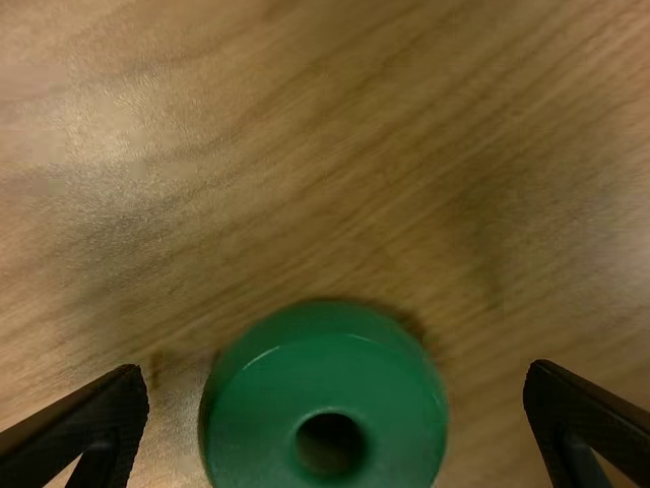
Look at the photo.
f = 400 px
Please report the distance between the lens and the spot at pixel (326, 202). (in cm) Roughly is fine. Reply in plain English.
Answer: The camera's distance to the spot at pixel (326, 202) comes out to 9 cm.
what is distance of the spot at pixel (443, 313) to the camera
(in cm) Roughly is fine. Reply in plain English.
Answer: In this image, the depth of the spot at pixel (443, 313) is roughly 10 cm.
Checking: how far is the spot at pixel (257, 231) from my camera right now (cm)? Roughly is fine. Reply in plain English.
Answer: The z-distance from the camera to the spot at pixel (257, 231) is 9 cm.
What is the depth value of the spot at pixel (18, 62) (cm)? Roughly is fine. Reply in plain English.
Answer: From the viewpoint of this photo, the spot at pixel (18, 62) is 8 cm away.
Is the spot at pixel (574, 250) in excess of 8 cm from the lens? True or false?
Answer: true
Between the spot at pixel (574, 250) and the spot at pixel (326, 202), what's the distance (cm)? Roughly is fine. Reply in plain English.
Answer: Straight-line distance, the spot at pixel (574, 250) to the spot at pixel (326, 202): 7 cm.
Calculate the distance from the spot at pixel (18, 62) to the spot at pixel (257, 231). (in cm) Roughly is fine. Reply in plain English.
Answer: The spot at pixel (18, 62) and the spot at pixel (257, 231) sit about 6 cm from each other.
